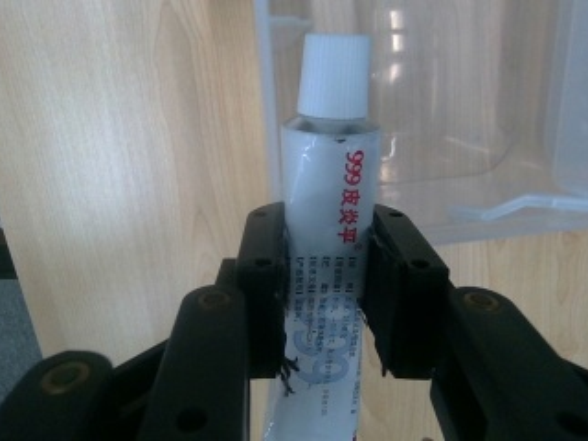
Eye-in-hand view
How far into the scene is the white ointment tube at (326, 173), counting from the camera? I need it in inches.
3.3in from the camera.
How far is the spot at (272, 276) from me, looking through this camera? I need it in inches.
Roughly 3.0in from the viewpoint.
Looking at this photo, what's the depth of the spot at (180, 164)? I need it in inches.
That's 10.2in.
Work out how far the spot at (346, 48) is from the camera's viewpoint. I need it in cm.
Looks like 8.1cm.
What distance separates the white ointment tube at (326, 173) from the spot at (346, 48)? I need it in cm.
My estimate is 2.6cm.
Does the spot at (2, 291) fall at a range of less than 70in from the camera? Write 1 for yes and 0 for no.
1
